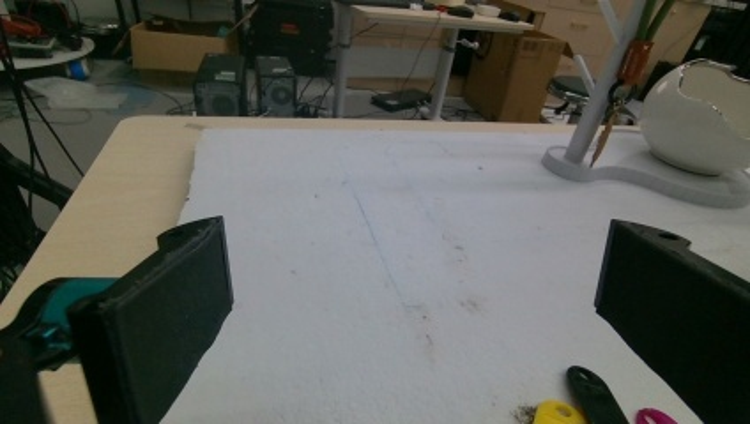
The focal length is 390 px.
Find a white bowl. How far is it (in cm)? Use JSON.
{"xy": [694, 115], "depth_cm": 39.1}
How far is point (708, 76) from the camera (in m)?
0.43
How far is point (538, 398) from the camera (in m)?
0.19
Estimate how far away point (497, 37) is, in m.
2.28
